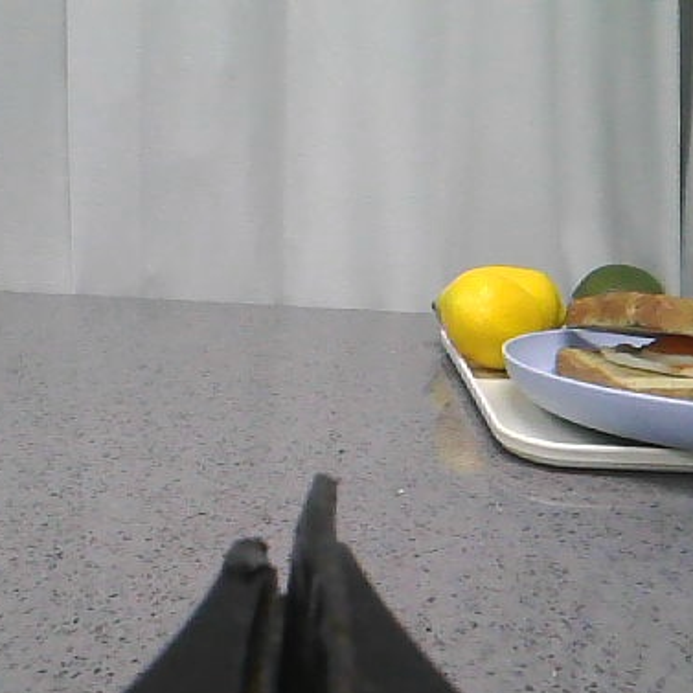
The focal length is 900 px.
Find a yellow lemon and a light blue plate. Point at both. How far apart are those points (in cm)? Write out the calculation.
Yellow lemon: at (484, 307), depth ≈ 58.9 cm
Light blue plate: at (631, 414), depth ≈ 43.0 cm
Offset across the image ≈ 7.7 cm
Depth offset = 58.9 − 43.0 = 15.9 cm
Total distance = √(offset across the image² + depth offset²) = √(7.7² + 15.9²) = 17.7 cm
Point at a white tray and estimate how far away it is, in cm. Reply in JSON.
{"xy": [524, 440], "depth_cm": 45.3}
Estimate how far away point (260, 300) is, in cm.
79.6
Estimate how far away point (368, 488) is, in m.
0.422
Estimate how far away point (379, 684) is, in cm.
8.2
